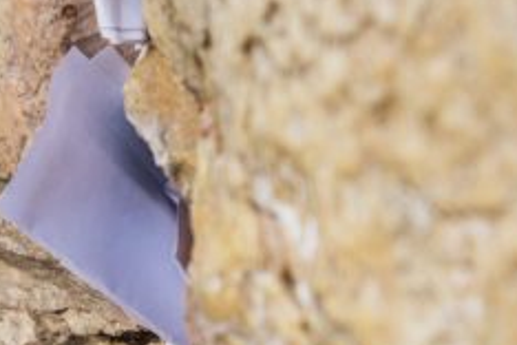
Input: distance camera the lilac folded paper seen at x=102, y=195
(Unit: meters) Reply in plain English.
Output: The distance between the lens and the lilac folded paper seen at x=102, y=195 is 0.640 meters.
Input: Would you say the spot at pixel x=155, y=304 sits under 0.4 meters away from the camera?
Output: no
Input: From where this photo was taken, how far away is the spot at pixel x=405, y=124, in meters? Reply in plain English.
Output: The spot at pixel x=405, y=124 appears at a camera distance of 0.489 meters.
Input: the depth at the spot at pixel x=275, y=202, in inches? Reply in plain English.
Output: Looking through the camera, the spot at pixel x=275, y=202 is about 20.8 inches away.
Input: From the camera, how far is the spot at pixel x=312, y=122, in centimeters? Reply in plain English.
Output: Seen from the camera, the spot at pixel x=312, y=122 lies at a depth of 50.9 centimeters.
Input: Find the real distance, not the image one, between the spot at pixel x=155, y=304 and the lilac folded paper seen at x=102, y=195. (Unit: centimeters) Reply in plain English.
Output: A straight line from the spot at pixel x=155, y=304 to the lilac folded paper seen at x=102, y=195 would be 3.6 centimeters long.
